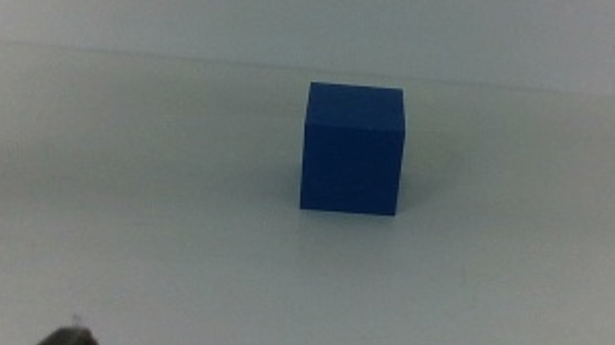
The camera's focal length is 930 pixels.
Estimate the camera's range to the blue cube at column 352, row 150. 468 millimetres.
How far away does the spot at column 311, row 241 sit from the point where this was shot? 467 millimetres.
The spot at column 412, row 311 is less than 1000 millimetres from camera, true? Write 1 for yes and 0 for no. 1
